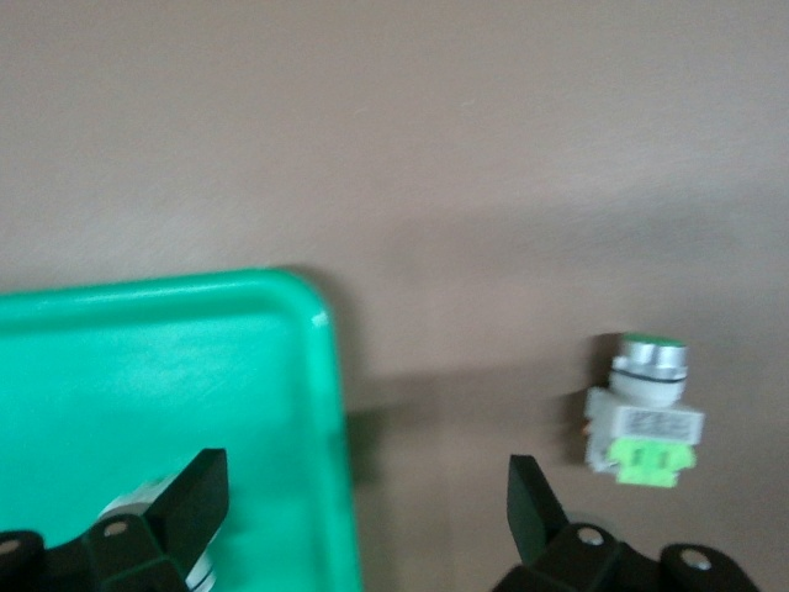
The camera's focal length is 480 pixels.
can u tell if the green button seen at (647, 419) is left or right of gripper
Right

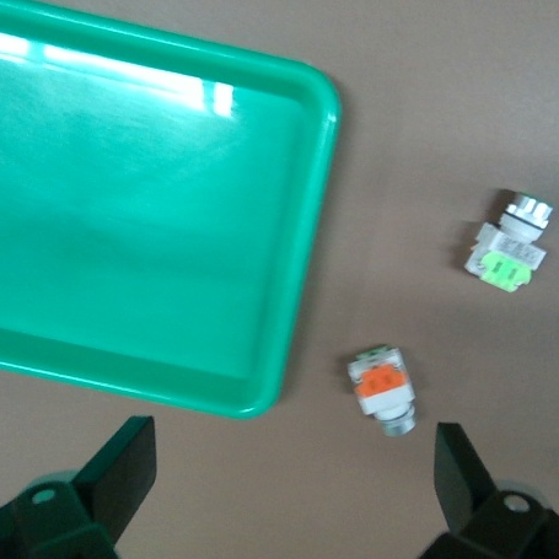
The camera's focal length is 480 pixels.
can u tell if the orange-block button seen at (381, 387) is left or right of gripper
Right

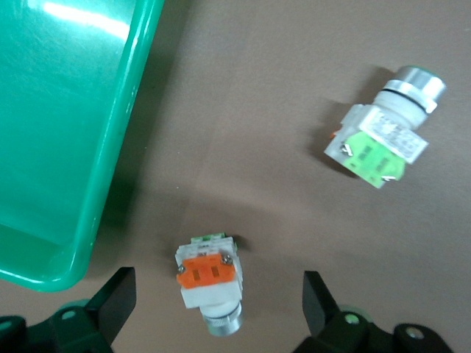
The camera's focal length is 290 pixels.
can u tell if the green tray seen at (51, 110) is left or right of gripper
Left

